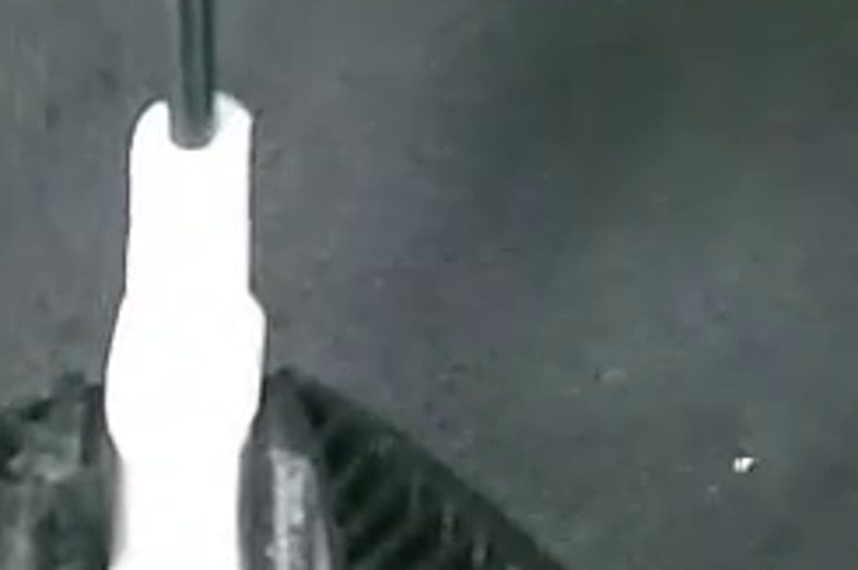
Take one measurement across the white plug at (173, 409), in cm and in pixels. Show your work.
Actual size ~ 1.2 cm
Opposite edges: (106, 409), (257, 409)
Size in pixels = 257 - 106 = 151 px
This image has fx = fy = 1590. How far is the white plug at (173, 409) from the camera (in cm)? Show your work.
Distance from the camera = focal length * actual size / size in pixels = 1590 * 1.2 / 151 = 12.6 cm
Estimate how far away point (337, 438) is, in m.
0.12
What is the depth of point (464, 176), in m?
0.17
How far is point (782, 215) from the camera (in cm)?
16.9
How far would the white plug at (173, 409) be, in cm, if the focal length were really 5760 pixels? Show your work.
Distance from the camera = focal length * actual size / size in pixels = 5760 * 1.2 / 151 = 45.8 cm
